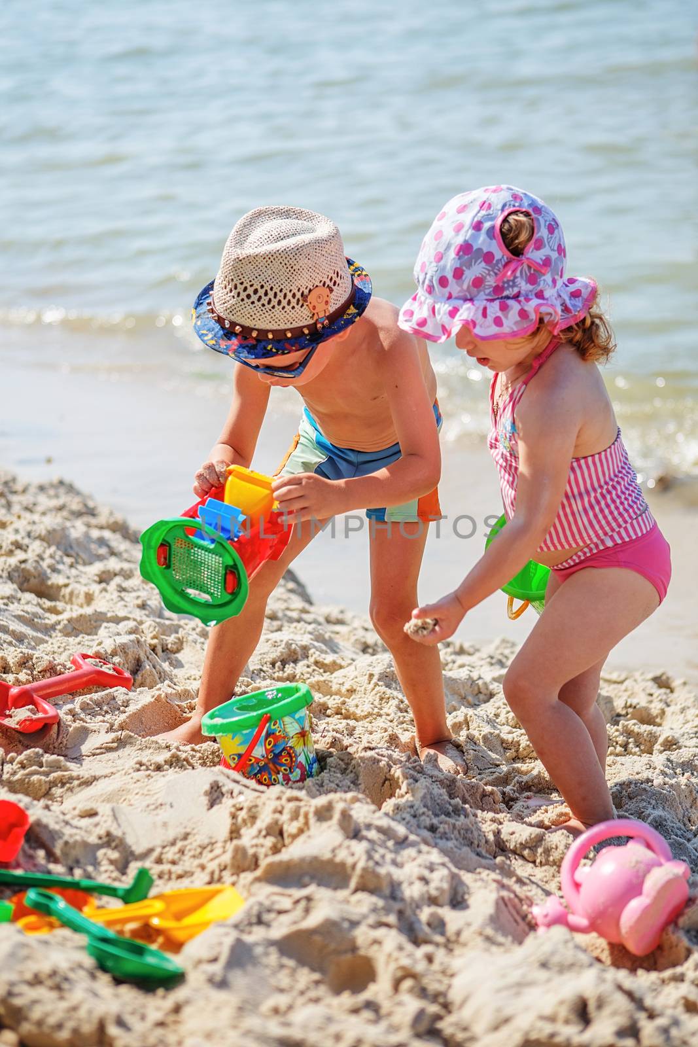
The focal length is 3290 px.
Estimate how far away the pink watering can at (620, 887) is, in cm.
407.4
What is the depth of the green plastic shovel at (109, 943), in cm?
387.8
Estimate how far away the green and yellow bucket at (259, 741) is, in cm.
435.6
